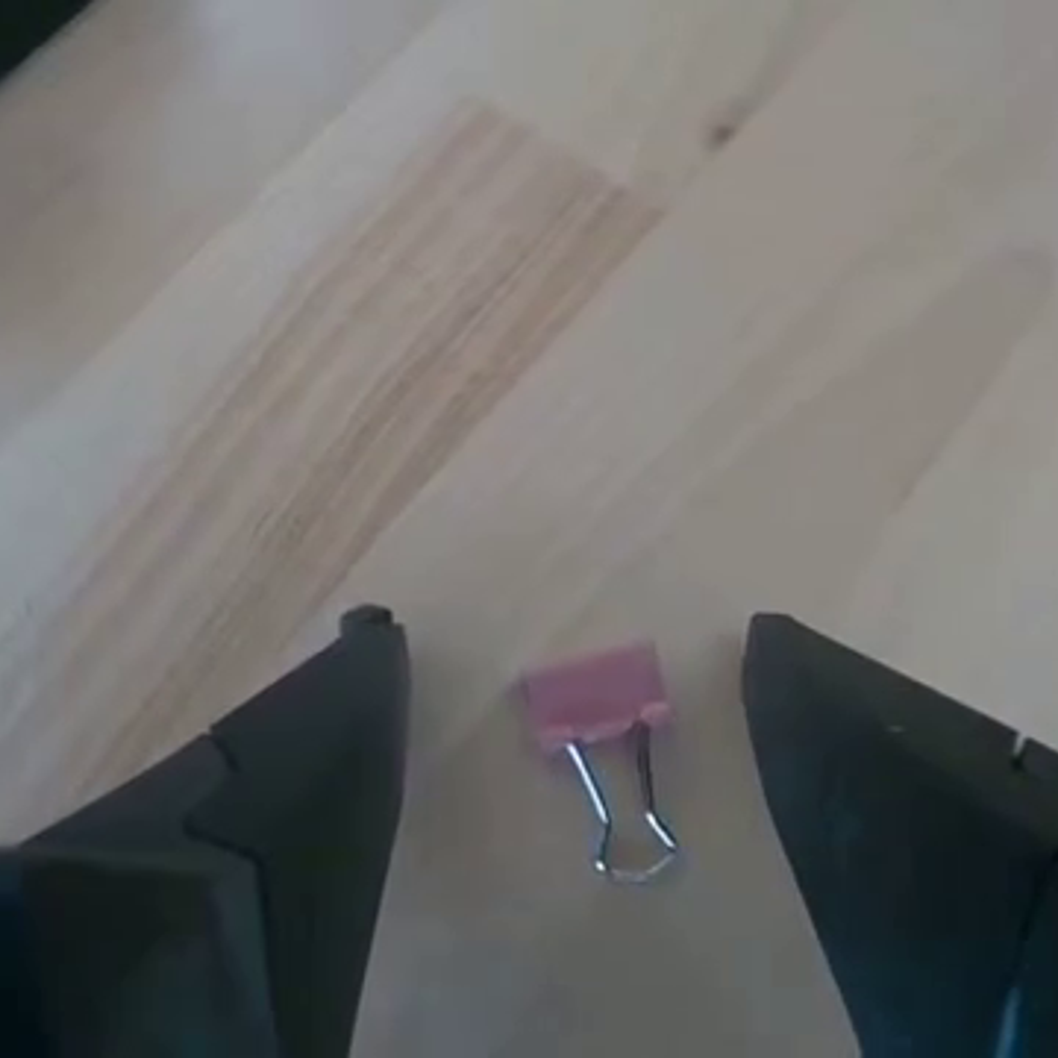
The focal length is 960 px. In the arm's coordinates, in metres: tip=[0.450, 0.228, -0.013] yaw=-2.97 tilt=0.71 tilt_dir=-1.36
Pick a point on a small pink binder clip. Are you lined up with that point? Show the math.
Small pink binder clip: at (598, 706)
Going straight down, the gripper lands at: (583, 694)
Error right in the image ~ 0.002 m
Error up in the image ~ -0.001 m
Image right, in the arm's axes = (cos(yaw), sin(yaw)) = (cos(-2.97), sin(-2.97)) = (-0.985, -0.171)
Image up, in the arm's axes = (-sin(yaw), cos(yaw)) = (0.171, -0.985)
Move = error right * image right + error up * image up = 0.002 * (-0.985, -0.171) + (-0.001) * (0.171, -0.985) = (-0.002, 0.001) m
Goal = tip + move = (0.450, 0.228) + (-0.002, 0.001) = (0.448, 0.229) m
Length of the move = sqrt((-0.002)**2 + 0.001**2) = 0.002 m
Lined up (within 0.02 m)? 0.002 < 0.02, so yes
